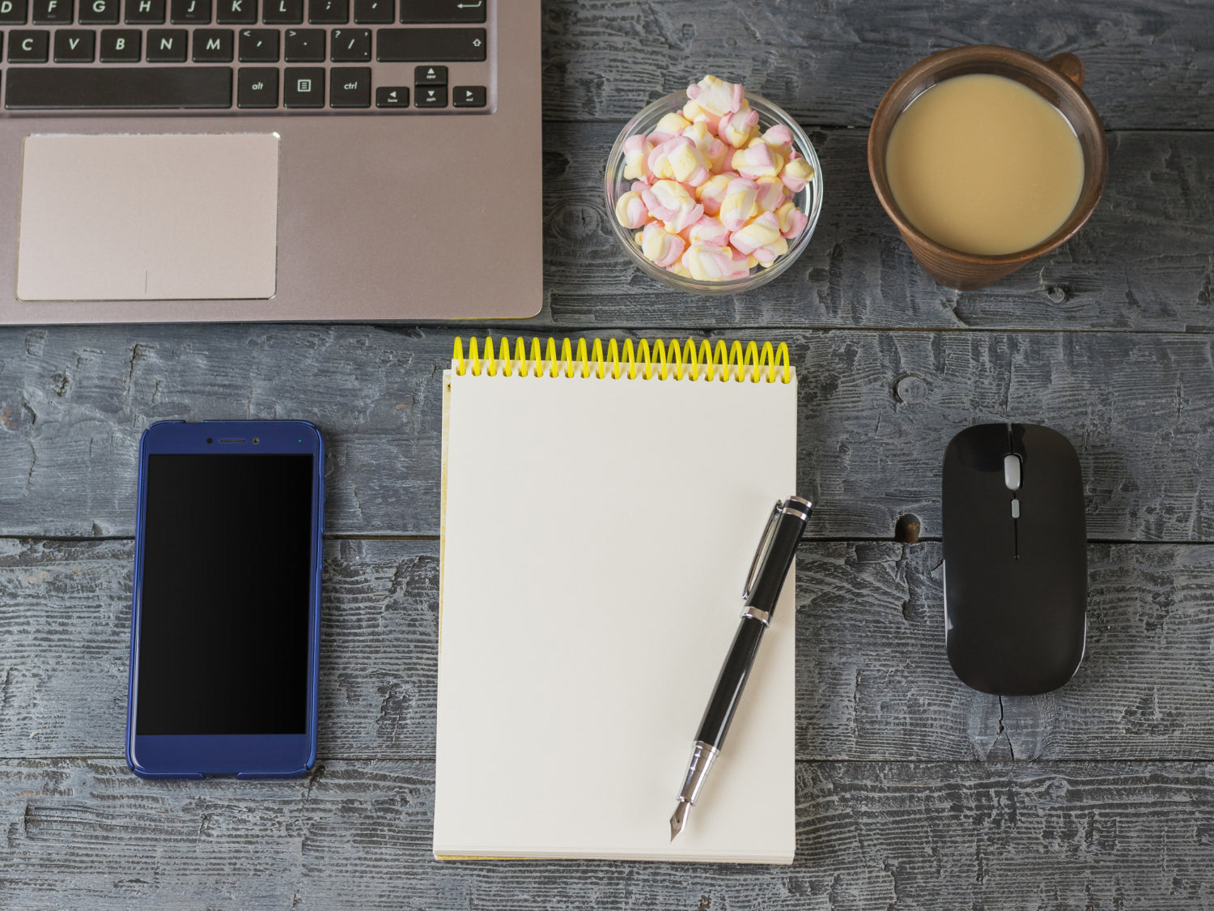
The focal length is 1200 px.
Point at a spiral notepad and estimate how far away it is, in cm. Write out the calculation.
Position in the image: (609, 598)
Opposite edges: (597, 857), (619, 342)
Apparent size = sqrt((619 - 597)^2 + (857 - 342)^2) = 515 px
True size: about 21.1 cm
Depth = focal length * true size / apparent size = 1200 * 21.1 / 515 = 49.2 cm
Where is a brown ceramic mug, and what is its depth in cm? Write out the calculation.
Position in the image: (1031, 75)
Opposite edges: (924, 270), (1060, 53)
Apparent size = sqrt((1060 - 924)^2 + (270 - 53)^2) = 256 px
True size: about 10.0 cm
Depth = focal length * true size / apparent size = 1200 * 10.0 / 256 = 46.9 cm
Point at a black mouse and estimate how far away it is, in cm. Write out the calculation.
Position in the image: (1014, 558)
Opposite edges: (1009, 424), (1019, 694)
Apparent size = sqrt((1019 - 1009)^2 + (694 - 424)^2) = 270 px
True size: about 10.8 cm
Depth = focal length * true size / apparent size = 1200 * 10.8 / 270 = 48.0 cm
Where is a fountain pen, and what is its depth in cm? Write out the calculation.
Position in the image: (743, 645)
Opposite edges: (672, 840), (796, 497)
Apparent size = sqrt((796 - 672)^2 + (840 - 497)^2) = 365 px
True size: about 14.7 cm
Depth = focal length * true size / apparent size = 1200 * 14.7 / 365 = 48.3 cm
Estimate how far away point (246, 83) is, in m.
0.496
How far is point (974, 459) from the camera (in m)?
0.495
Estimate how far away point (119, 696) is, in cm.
49.8
